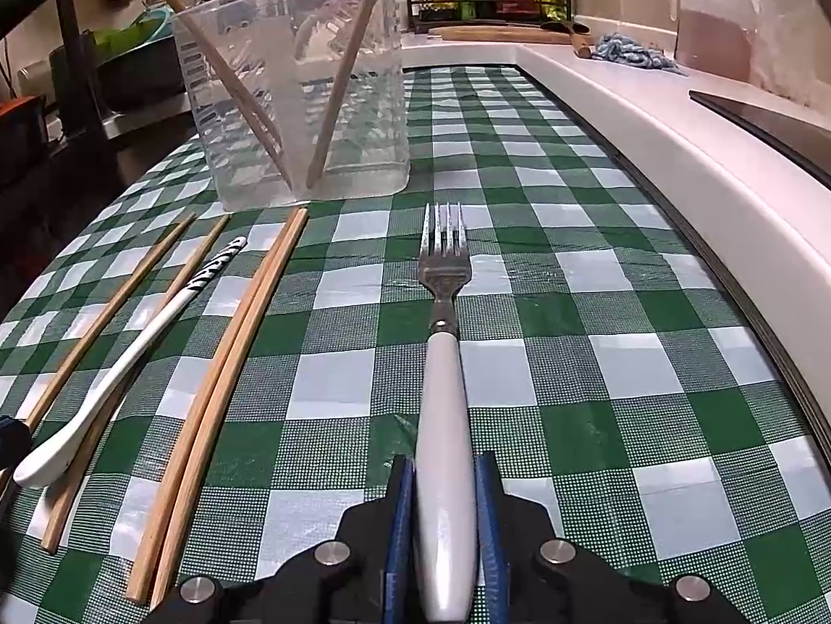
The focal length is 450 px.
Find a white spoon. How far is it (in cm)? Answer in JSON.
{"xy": [66, 438], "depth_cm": 12.7}
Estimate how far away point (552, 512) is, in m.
0.121
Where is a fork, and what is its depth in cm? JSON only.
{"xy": [444, 474], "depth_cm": 11.7}
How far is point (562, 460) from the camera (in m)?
0.133
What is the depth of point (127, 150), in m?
0.665
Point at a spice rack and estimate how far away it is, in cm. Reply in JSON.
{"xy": [488, 9], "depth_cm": 85.9}
